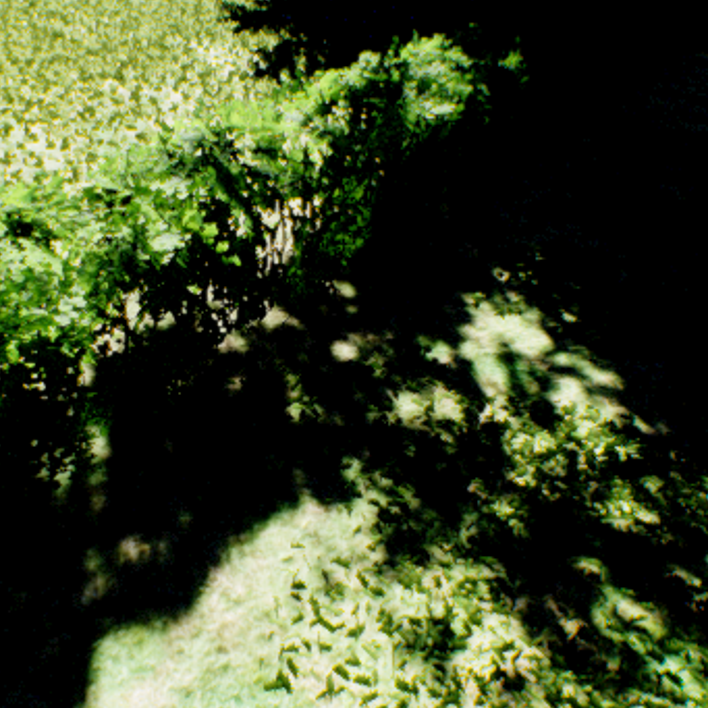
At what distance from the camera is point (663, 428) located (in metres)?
6.37

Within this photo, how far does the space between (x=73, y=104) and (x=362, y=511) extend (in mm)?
7324

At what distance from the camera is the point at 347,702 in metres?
3.73

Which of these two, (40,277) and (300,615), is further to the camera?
(300,615)

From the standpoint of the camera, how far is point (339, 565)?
443 cm

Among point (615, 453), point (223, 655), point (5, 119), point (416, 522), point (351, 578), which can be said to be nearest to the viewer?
point (223, 655)

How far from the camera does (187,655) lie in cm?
369

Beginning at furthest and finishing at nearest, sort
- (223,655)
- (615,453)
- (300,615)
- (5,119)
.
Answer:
(5,119) → (615,453) → (300,615) → (223,655)

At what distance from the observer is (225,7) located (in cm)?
1376

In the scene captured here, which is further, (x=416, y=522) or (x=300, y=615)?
(x=416, y=522)

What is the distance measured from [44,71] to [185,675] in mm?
9039

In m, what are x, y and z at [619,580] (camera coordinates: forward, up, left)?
(4.81, -1.49, -1.70)

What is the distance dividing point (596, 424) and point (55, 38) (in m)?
10.1

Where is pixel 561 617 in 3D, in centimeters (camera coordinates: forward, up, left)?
(448, -165, -124)

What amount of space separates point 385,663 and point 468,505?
4.89ft

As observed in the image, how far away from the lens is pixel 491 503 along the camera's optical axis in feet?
17.1

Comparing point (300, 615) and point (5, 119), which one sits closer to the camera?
point (300, 615)

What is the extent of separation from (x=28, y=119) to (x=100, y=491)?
6.04 m

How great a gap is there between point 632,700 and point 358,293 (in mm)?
4248

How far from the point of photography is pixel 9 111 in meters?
8.19

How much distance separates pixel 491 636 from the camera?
4.27 metres

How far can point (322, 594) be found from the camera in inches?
166

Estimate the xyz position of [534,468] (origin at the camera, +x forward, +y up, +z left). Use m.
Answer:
(5.53, -0.89, -1.34)
